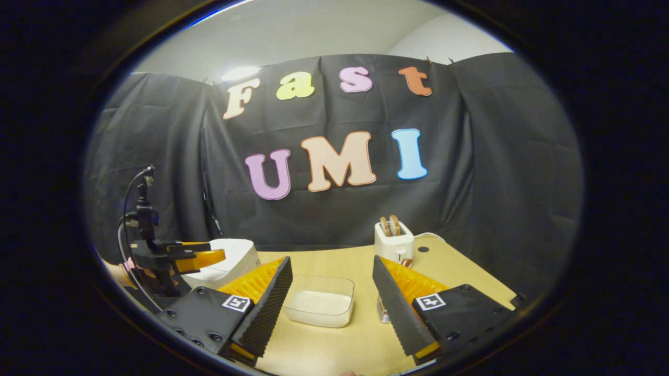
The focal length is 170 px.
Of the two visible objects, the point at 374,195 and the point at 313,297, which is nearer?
the point at 313,297

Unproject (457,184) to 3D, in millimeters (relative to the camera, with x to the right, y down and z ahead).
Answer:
(687, -52, 757)

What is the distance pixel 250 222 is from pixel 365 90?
109.1cm

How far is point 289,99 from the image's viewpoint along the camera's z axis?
30.87 inches

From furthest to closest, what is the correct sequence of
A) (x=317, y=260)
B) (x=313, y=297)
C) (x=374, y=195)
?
(x=374, y=195)
(x=317, y=260)
(x=313, y=297)

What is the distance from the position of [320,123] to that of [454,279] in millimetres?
979

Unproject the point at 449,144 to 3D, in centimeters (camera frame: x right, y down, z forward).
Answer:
(63.7, -30.2, 73.6)

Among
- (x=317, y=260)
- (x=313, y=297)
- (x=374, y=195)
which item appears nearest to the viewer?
(x=313, y=297)

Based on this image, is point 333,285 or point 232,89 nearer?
point 333,285

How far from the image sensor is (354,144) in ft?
2.621

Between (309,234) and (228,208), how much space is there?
1.813ft

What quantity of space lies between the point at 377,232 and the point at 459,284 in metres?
0.404

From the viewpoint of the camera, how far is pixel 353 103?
2.514ft

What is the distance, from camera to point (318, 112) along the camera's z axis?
78.6 centimetres

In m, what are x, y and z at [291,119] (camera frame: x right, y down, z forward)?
(-0.236, -0.443, 0.802)

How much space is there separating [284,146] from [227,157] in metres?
0.387

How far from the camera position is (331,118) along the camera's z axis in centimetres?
78.9

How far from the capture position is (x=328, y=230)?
2.882 feet

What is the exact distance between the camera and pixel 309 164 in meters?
0.831

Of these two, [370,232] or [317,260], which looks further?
[370,232]

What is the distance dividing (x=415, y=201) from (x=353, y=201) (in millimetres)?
332

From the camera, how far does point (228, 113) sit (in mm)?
809

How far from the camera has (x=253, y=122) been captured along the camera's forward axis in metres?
0.817
